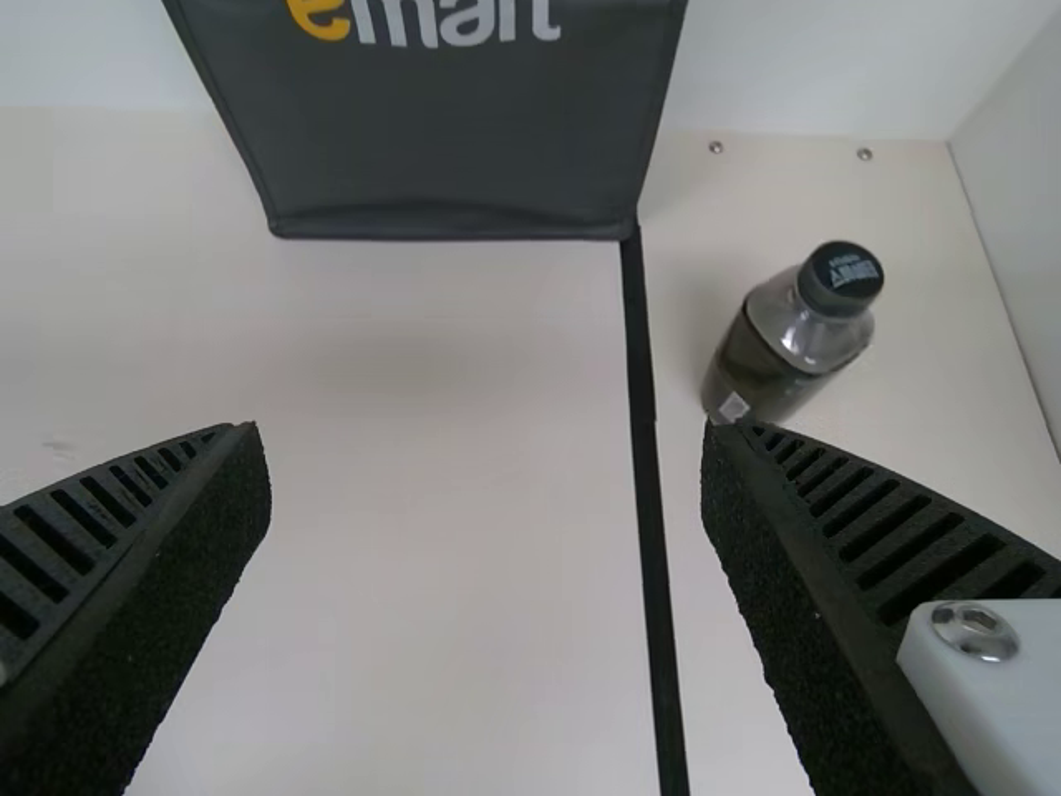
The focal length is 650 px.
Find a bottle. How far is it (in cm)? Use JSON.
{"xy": [801, 327], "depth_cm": 35.2}
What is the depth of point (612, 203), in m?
0.507
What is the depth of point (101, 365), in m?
0.471
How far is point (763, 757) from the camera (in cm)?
38.4
